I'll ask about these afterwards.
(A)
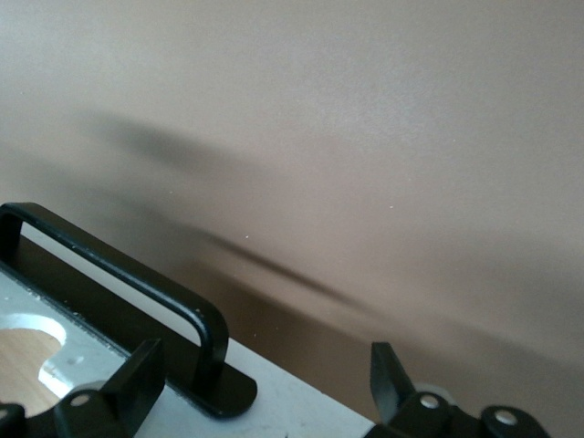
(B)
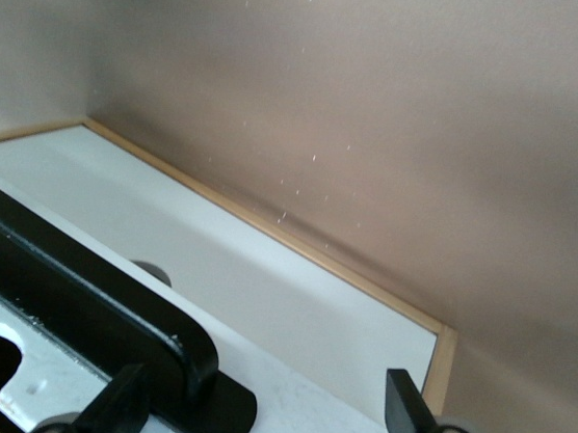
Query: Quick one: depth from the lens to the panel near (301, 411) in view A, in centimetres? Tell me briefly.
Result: That's 15.8 centimetres.
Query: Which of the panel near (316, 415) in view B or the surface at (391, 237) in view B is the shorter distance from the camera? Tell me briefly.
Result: The panel near (316, 415) in view B, it seems.
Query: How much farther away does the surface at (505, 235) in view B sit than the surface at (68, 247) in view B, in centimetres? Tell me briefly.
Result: Around 7.7 centimetres deeper.
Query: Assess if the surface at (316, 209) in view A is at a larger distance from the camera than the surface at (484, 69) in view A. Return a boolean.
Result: True
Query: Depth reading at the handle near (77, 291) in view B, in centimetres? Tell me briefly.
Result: Depth: 14.6 centimetres.
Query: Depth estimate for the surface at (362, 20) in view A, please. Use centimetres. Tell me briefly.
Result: I'd estimate 25.6 centimetres.
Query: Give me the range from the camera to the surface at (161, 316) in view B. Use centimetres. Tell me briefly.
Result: Roughly 13.1 centimetres.
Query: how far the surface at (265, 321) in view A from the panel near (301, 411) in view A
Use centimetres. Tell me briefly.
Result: I get 16.3 centimetres.
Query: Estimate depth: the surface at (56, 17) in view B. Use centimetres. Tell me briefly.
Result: Close to 31.7 centimetres.
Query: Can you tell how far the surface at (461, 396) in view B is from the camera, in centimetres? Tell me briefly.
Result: 27.9 centimetres or so.
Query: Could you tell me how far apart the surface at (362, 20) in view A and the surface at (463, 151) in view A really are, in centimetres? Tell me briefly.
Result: My estimate is 11.9 centimetres.
